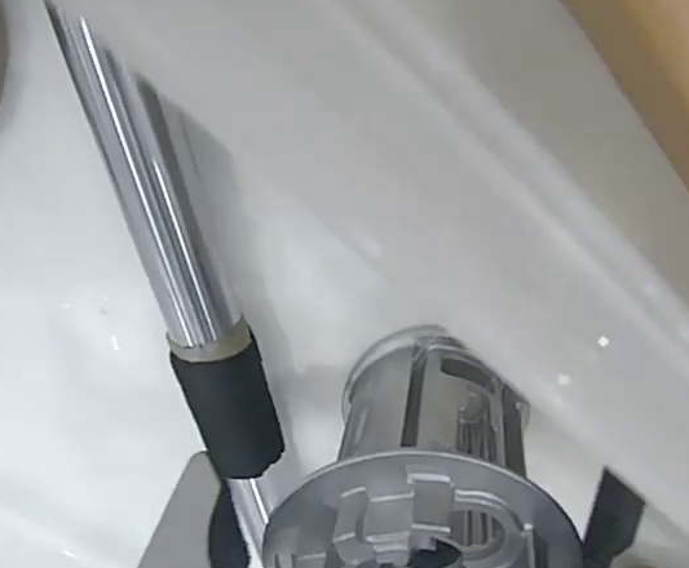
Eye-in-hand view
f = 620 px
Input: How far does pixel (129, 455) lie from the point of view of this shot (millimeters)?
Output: Around 182 mm
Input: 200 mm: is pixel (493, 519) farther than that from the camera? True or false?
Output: False
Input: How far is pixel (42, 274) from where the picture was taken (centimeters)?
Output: Around 15.9 cm
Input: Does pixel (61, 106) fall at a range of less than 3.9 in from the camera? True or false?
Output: False
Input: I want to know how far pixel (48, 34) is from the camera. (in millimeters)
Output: Around 133 mm
